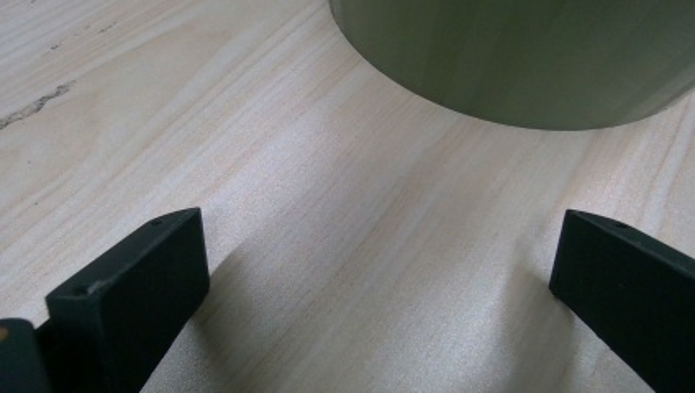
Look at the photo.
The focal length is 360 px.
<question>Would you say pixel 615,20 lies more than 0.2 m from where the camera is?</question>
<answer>nope</answer>
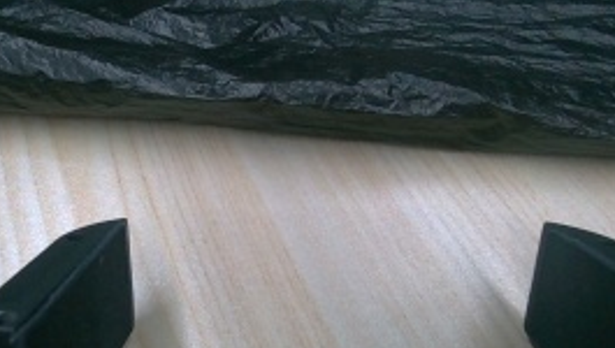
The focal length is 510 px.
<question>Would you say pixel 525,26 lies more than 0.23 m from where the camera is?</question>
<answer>nope</answer>
